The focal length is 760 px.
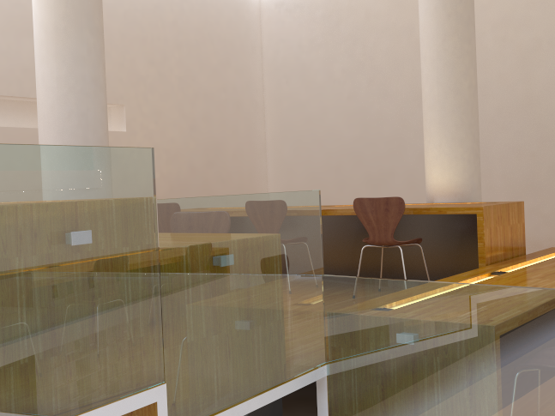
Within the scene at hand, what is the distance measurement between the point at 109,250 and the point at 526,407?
5.27 feet

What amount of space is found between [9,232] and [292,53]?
7.16 m

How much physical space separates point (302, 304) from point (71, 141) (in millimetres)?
2031

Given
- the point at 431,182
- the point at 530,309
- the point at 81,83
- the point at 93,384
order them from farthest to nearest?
1. the point at 431,182
2. the point at 81,83
3. the point at 530,309
4. the point at 93,384

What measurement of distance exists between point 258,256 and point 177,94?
5.23m

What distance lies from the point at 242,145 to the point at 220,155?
41cm

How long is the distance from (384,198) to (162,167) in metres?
3.25

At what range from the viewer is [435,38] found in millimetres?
5899

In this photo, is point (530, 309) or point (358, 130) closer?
point (530, 309)

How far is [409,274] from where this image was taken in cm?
607

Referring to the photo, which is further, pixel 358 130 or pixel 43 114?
pixel 358 130

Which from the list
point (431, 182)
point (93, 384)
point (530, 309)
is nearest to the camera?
point (93, 384)

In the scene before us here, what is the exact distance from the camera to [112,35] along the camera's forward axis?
7199mm

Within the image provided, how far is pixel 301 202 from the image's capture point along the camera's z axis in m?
3.23

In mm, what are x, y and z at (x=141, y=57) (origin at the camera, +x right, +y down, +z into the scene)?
(-1347, -1492, 7501)

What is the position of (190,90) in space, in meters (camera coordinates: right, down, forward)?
(-0.92, -1.25, 8.06)

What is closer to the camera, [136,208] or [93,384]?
[93,384]

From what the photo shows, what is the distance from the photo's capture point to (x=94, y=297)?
222 centimetres

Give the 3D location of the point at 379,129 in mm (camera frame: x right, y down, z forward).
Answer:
(1094, -848, 8196)

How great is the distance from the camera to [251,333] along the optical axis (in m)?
2.90

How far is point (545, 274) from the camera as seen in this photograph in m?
4.39

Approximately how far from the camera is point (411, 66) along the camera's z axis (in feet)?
26.1

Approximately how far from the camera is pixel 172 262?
2517mm
